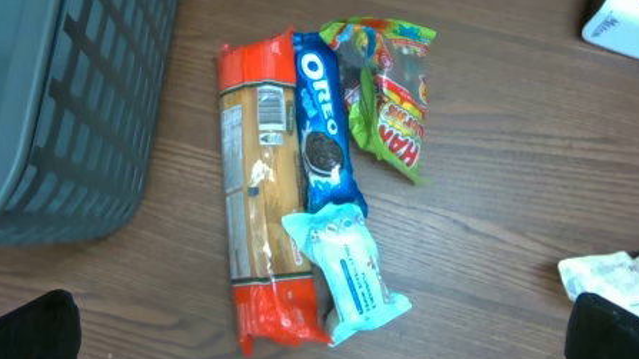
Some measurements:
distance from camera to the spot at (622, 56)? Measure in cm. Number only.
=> 50.4
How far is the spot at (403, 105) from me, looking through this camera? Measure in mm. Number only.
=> 426
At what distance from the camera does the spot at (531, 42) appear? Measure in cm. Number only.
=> 50.5
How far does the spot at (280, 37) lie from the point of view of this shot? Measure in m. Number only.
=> 0.451
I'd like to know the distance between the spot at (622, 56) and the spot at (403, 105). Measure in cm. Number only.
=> 27.7
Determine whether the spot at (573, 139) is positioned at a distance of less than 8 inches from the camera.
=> nope
